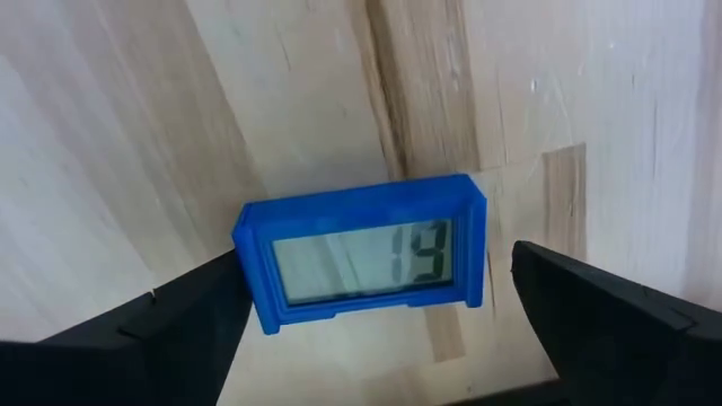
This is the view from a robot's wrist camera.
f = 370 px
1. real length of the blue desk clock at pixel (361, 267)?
63 millimetres.
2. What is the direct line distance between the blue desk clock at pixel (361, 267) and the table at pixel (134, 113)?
73 millimetres.
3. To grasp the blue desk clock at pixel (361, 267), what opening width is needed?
36 millimetres.
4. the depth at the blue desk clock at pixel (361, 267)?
104 millimetres.
